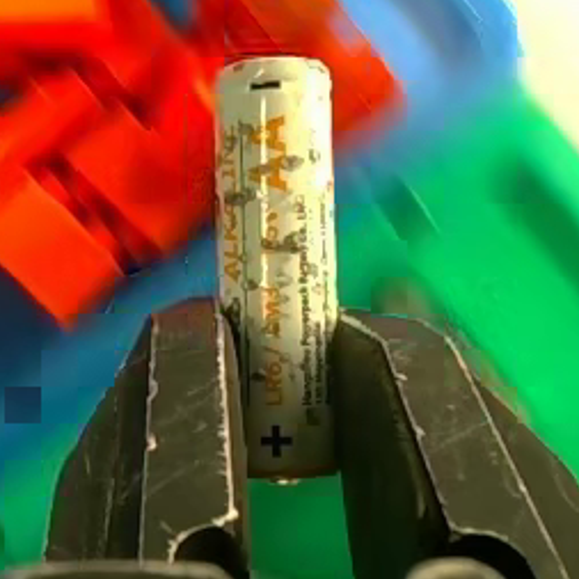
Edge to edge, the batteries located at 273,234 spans 1.4 centimetres.
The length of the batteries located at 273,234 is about 4.9 centimetres.
